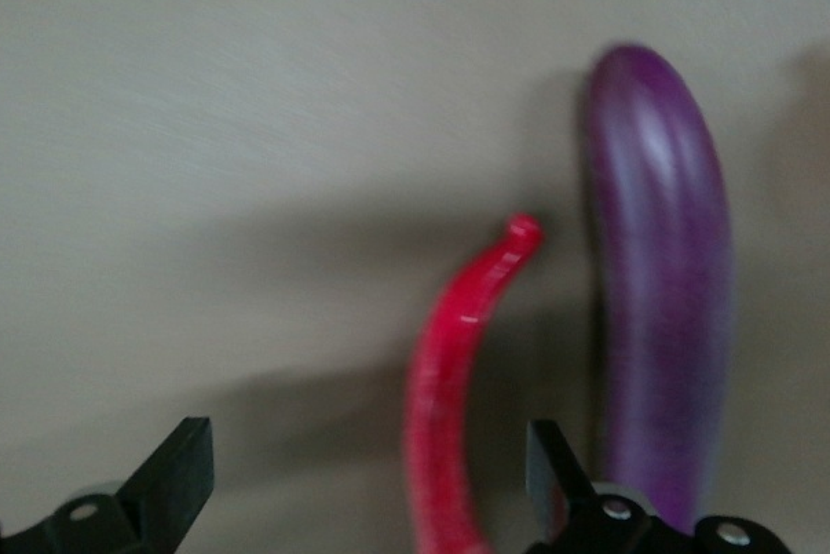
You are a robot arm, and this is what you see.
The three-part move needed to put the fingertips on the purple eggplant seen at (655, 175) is 3 inches to the right, 3 inches up and 0 inches back.
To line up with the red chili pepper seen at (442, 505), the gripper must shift right.
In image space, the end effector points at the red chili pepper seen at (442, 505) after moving down.
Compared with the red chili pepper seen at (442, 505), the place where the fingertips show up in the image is higher.
